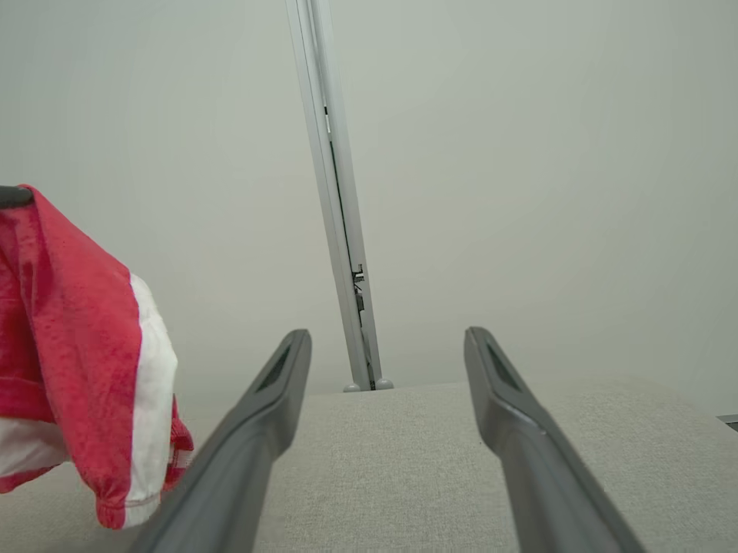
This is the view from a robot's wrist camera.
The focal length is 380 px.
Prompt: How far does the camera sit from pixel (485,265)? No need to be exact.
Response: about 0.76m

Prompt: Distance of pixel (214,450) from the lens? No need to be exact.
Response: about 0.07m

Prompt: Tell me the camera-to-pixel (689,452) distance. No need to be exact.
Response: about 0.34m

